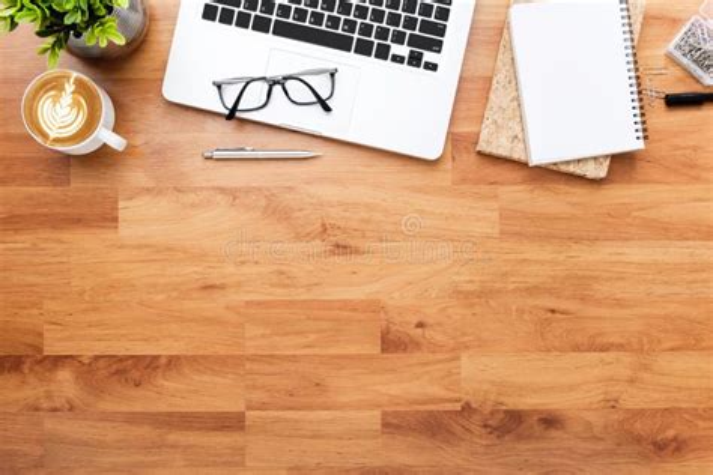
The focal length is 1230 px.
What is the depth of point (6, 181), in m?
1.417
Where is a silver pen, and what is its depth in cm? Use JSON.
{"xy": [256, 154], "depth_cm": 140.5}
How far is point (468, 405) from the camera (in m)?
1.422
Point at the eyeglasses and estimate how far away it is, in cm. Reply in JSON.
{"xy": [265, 84], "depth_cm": 139.8}
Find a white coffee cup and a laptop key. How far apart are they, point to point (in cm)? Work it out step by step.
White coffee cup: at (100, 130), depth ≈ 136.1 cm
Laptop key: at (313, 35), depth ≈ 139.3 cm
Gap across the image ≈ 25.9 cm
Depth gap = 139.3 - 136.1 = 3.2 cm
Total distance = √(gap across the image² + depth gap²) = √(25.9² + 3.2²) = 26.1 cm
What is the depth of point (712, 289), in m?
1.415
